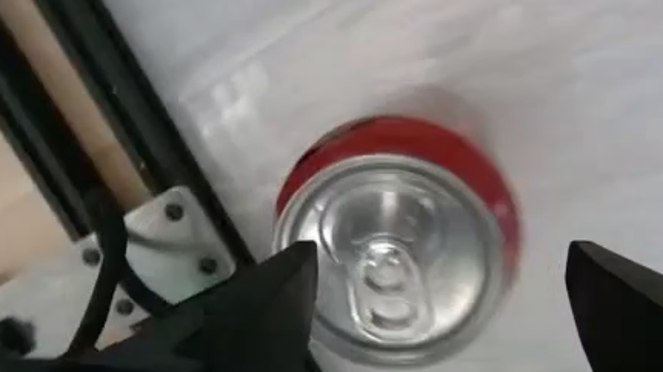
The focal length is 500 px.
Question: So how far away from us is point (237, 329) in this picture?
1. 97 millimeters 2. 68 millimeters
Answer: 2. 68 millimeters

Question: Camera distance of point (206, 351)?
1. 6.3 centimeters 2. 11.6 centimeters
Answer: 1. 6.3 centimeters

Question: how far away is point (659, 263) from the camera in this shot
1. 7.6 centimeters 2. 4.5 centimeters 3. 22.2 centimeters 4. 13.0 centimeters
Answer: 3. 22.2 centimeters

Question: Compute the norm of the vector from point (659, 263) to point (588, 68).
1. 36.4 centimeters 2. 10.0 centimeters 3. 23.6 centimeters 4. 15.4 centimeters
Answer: 2. 10.0 centimeters

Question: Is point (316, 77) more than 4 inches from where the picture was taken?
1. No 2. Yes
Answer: 2. Yes

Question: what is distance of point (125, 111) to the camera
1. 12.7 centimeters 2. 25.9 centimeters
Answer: 2. 25.9 centimeters

